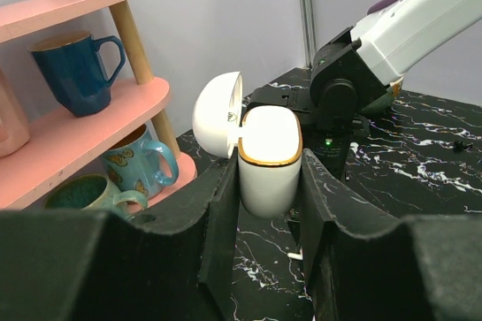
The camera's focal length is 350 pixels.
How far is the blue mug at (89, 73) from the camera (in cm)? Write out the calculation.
Real size ≈ 11.4 cm
Edges: (68, 33), (107, 105)
Size in the image = √((107 - 68)² + (105 - 33)²) = 82 px
Depth = focal length × real size / size in the image = 350 × 11.4 / 82 = 48.7 cm
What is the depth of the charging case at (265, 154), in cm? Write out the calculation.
Real size ≈ 5.4 cm
Edges: (212, 80), (294, 195)
Size in the image = √((294 - 212)² + (195 - 80)²) = 141 px
Depth = focal length × real size / size in the image = 350 × 5.4 / 141 = 13.4 cm
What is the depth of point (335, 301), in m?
0.068
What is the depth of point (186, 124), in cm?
81.7
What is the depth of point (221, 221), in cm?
8.3
